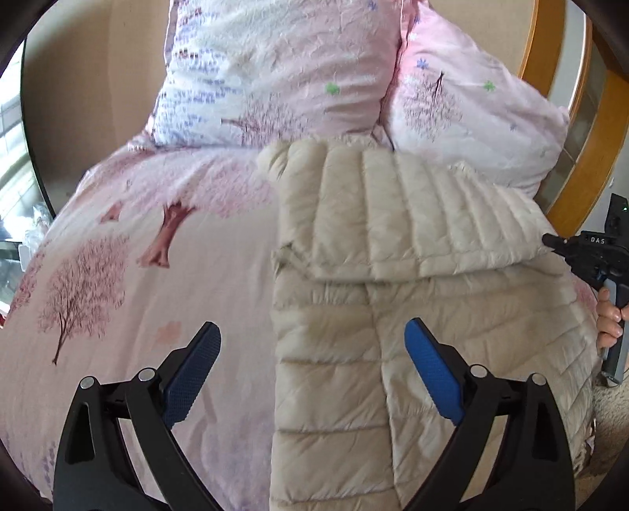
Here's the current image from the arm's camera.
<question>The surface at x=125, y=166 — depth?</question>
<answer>roughly 28.7 cm</answer>
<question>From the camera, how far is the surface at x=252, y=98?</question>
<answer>roughly 30.1 cm</answer>
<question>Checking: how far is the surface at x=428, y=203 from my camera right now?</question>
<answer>roughly 22.6 cm</answer>
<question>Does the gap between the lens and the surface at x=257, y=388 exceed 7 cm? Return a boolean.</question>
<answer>true</answer>
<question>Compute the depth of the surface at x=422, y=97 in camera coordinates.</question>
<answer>roughly 34.2 cm</answer>
